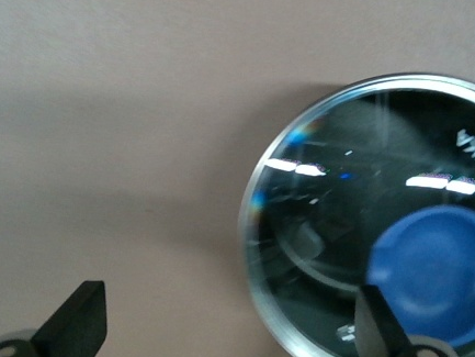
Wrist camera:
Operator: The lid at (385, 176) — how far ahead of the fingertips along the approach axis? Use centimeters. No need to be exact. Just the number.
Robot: 6
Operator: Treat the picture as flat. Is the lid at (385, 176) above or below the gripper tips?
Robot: above
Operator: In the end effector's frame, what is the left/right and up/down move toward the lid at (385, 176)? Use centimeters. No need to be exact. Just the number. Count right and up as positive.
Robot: [+8, +4]
